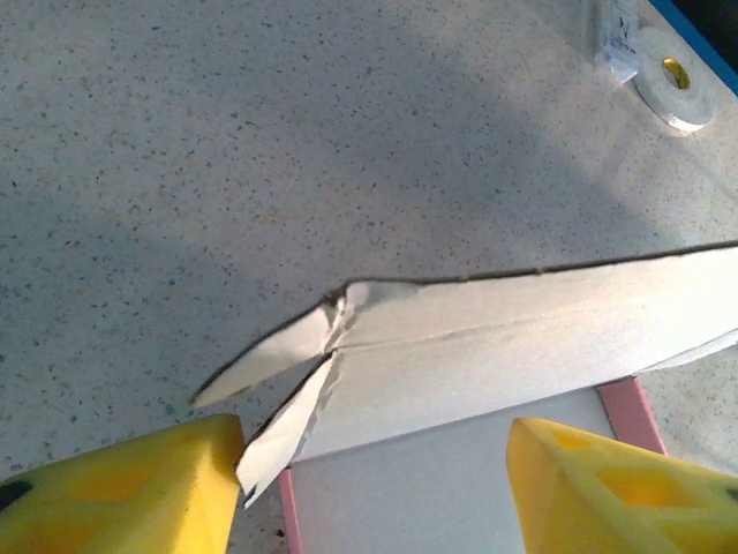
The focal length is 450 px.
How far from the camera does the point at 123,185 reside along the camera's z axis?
0.234 meters

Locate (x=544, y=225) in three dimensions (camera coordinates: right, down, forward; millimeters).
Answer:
(135, -39, 344)

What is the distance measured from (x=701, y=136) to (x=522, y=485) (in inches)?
21.29

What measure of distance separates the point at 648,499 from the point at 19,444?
22.8cm

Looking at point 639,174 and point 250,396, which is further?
point 639,174

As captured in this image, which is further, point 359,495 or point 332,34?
point 332,34

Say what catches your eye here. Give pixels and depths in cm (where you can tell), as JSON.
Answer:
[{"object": "whitish panel", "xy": [496, 358]}, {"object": "small white tag", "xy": [617, 29], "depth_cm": 43.8}, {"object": "white tape roll", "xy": [675, 90], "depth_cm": 46.1}]

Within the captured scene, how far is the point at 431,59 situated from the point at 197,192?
21.6cm

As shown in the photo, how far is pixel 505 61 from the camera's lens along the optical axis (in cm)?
38.5

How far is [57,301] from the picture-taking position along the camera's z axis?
0.681 ft

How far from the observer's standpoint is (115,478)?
71 millimetres

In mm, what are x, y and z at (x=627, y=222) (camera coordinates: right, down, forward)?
(224, -47, 385)

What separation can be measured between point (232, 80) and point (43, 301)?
0.542 ft

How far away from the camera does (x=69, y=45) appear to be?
244 mm

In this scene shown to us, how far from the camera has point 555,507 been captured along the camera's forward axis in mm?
71

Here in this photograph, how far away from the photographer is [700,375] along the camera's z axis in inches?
14.27

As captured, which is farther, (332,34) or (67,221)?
(332,34)

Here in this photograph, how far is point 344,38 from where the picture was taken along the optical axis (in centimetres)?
32.2
